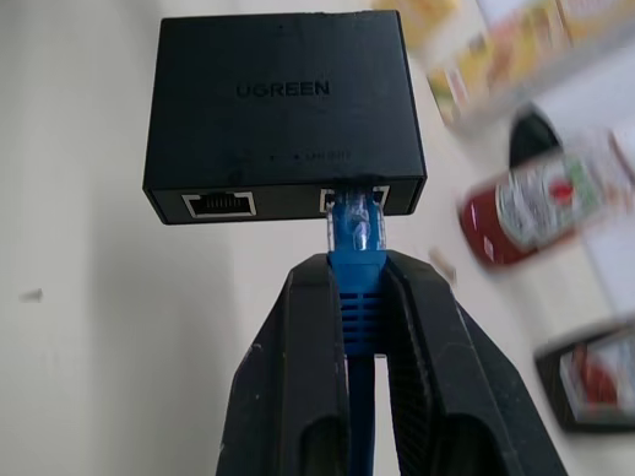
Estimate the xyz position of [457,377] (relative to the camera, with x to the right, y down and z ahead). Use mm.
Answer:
(18, 18, 63)

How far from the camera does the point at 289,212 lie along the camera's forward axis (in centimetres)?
11.3

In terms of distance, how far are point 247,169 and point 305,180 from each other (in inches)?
0.49

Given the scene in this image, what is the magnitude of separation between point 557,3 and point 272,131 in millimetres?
366

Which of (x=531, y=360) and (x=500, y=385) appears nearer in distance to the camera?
(x=500, y=385)

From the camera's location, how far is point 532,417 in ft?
0.20

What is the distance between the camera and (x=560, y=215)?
353mm

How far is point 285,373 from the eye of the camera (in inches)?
2.48

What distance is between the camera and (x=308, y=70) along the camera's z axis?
109 millimetres

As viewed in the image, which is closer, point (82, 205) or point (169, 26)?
point (169, 26)

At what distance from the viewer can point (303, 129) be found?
0.339 feet

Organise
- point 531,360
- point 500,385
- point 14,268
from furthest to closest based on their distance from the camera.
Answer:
1. point 531,360
2. point 14,268
3. point 500,385

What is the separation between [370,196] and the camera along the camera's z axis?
104 millimetres

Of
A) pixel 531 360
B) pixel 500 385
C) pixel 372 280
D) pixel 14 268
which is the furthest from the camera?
pixel 531 360

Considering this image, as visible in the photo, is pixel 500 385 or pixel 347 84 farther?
pixel 347 84

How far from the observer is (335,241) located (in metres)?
0.10

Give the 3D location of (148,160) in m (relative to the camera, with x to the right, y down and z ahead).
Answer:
(-0.036, -0.017, 0.101)

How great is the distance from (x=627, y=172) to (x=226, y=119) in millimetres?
317

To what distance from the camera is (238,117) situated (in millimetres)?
104

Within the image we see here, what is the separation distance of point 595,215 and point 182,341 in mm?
301

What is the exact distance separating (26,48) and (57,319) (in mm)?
117

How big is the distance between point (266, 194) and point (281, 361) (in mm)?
46

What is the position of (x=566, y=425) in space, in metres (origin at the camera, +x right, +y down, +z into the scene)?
(0.189, 0.142, 0.371)
